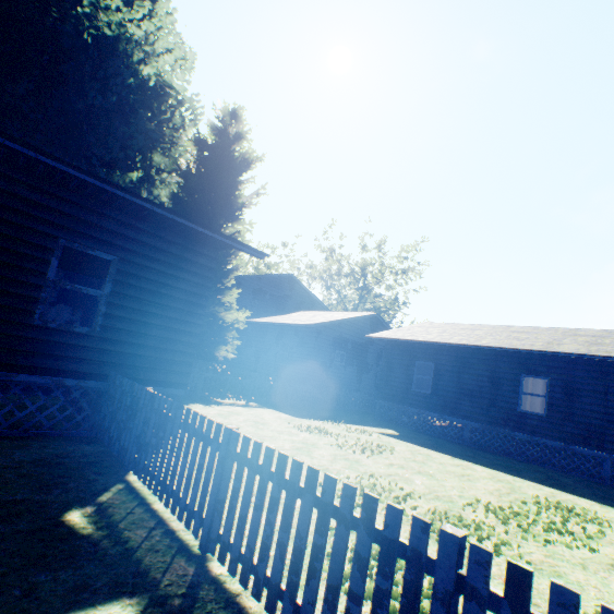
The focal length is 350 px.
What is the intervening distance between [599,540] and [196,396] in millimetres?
12723

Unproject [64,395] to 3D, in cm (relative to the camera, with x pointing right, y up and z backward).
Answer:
(-456, -168, -660)

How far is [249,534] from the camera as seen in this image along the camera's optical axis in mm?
3168

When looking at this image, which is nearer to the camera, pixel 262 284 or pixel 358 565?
pixel 358 565

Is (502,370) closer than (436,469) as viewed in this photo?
No

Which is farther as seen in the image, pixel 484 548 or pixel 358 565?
pixel 358 565

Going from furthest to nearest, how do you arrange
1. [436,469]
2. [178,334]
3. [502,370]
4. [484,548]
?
[502,370]
[436,469]
[178,334]
[484,548]

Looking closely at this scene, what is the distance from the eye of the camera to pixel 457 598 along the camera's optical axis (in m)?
1.97

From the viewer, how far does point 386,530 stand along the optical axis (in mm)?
2281

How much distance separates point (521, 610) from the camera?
1.69 meters

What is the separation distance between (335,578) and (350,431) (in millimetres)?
11500

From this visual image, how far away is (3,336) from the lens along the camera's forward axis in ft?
19.5

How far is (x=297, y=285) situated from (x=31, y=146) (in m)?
28.3

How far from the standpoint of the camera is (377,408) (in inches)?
764

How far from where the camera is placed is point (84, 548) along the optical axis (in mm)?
3323

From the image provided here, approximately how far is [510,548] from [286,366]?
688 inches

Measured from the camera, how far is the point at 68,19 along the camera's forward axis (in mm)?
15919

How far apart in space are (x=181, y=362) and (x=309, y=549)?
205 inches

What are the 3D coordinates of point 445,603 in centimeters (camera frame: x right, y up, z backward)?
(80, -171, -193)

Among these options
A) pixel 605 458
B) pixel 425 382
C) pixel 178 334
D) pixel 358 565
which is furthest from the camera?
pixel 425 382

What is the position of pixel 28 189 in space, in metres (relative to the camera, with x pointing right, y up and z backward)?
(-4.80, 2.02, -6.20)

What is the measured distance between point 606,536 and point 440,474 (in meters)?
3.39

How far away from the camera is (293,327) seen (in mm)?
22404
